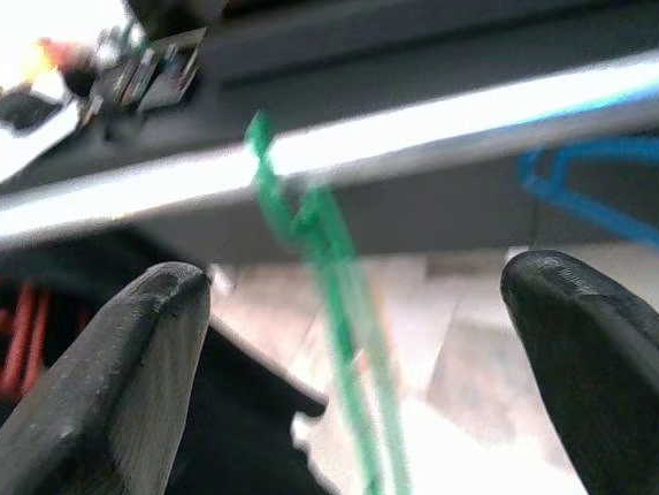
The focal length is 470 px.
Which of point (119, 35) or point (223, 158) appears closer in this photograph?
point (223, 158)

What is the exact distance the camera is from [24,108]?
89.5 cm

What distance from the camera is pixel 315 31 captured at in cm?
78.6

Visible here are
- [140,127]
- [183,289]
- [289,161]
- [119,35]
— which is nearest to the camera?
[183,289]

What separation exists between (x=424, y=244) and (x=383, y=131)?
73.1cm

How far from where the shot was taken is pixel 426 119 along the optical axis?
142mm

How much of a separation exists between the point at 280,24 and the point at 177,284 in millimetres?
799

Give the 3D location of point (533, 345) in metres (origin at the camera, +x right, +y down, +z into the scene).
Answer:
(0.039, 0.019, 0.090)

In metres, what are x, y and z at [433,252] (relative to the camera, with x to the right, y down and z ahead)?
(0.194, 0.010, 0.874)

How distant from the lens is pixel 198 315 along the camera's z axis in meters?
0.09

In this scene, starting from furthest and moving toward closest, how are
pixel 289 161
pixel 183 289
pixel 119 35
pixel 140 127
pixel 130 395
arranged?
1. pixel 119 35
2. pixel 140 127
3. pixel 289 161
4. pixel 183 289
5. pixel 130 395

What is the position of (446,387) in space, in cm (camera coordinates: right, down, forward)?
(23.8, 28.3, 94.5)

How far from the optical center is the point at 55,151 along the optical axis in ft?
2.88

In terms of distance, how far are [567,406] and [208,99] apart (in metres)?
0.83

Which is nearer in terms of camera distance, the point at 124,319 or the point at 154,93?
the point at 124,319

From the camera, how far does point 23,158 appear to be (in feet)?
2.87

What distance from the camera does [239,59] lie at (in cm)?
83.1

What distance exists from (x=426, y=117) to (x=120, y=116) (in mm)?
853

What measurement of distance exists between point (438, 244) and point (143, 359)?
2.690 ft

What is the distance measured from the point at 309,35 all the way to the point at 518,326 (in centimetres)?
79.2

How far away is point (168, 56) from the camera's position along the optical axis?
3.064 ft

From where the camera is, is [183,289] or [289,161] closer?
[183,289]

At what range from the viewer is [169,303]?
3.05 inches
